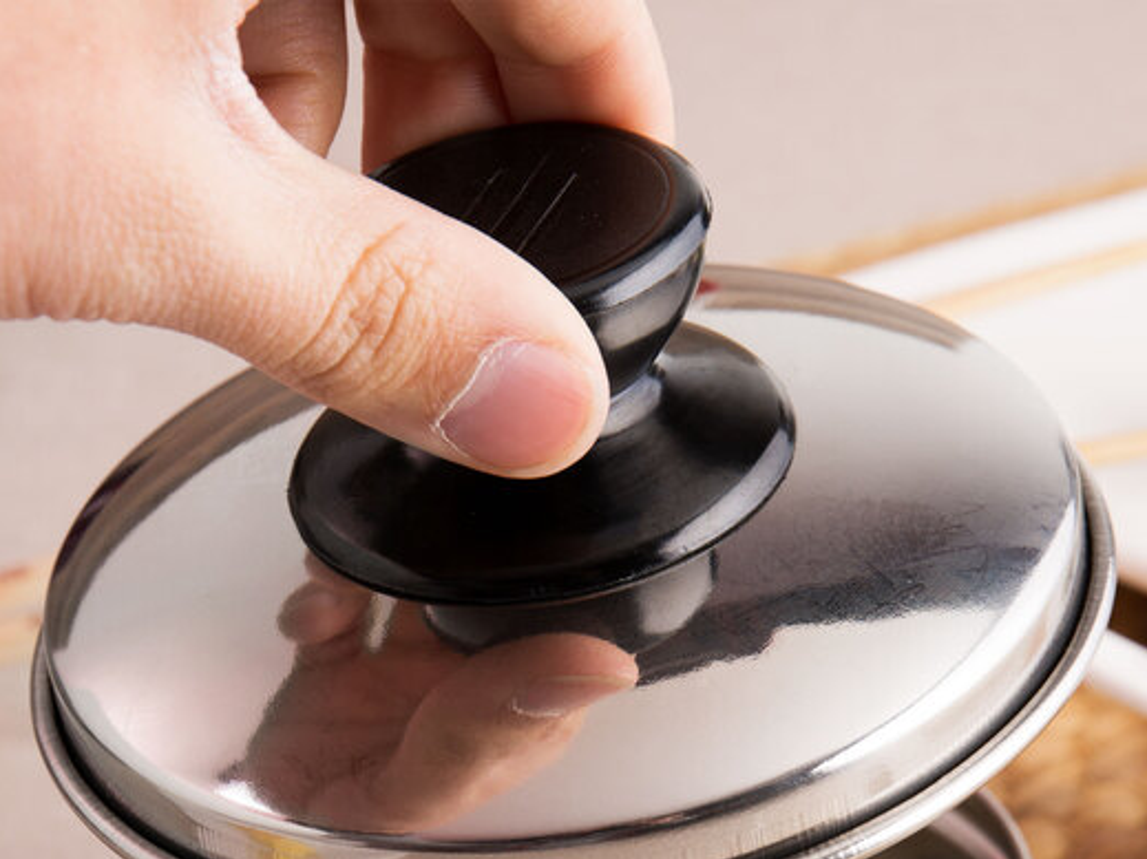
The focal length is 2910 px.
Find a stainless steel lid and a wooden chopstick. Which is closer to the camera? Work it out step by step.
Stainless steel lid: pixel (655, 773), depth ≈ 32.4 cm
Wooden chopstick: pixel (1075, 270), depth ≈ 57.7 cm
Comparison: 32.4 < 57.7
Closer to the camera: stainless steel lid
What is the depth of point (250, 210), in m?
0.326
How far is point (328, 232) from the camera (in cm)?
33.1
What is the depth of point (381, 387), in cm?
33.7
